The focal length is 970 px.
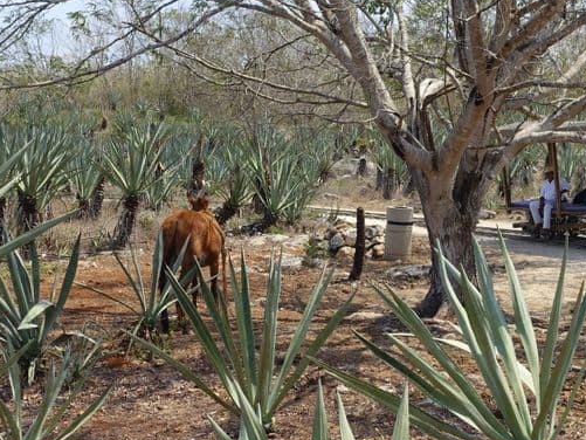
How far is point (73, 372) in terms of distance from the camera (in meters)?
6.51

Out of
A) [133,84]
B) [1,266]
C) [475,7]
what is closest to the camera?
[475,7]

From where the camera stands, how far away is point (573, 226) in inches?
617

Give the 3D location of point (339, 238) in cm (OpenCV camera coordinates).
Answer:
(68, 26, 1404)

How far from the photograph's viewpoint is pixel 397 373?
713cm

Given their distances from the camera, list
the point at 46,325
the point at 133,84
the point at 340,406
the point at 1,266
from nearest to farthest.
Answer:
the point at 340,406
the point at 46,325
the point at 1,266
the point at 133,84

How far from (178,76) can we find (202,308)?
16.9 meters

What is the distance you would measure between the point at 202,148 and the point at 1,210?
9.20m

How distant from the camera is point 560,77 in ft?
31.3

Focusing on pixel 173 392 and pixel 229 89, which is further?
pixel 229 89

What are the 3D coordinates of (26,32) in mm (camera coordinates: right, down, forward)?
(-2088, -1471, 7758)

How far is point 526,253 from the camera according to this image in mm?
14738

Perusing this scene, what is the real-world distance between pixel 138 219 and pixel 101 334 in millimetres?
8340

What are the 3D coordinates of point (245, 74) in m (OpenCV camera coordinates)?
(-0.48, -1.46, 9.76)

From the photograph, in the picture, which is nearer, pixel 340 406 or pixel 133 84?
pixel 340 406

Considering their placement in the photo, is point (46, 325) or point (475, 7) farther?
point (475, 7)

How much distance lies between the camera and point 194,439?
18.5 feet

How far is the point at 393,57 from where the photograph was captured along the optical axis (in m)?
9.56

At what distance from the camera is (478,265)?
3674 mm

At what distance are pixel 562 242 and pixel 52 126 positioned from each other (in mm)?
8672

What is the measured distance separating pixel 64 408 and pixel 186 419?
4.54ft

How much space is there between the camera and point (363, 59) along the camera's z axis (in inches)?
338

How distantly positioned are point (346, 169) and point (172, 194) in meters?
12.0
